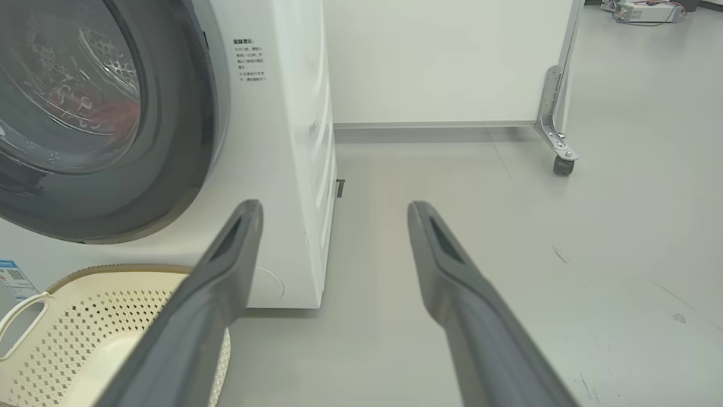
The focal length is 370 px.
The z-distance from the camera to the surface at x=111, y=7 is 0.304 meters.
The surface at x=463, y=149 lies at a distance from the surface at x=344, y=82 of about 0.377 meters.
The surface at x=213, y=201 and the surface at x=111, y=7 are 0.245 meters apart.
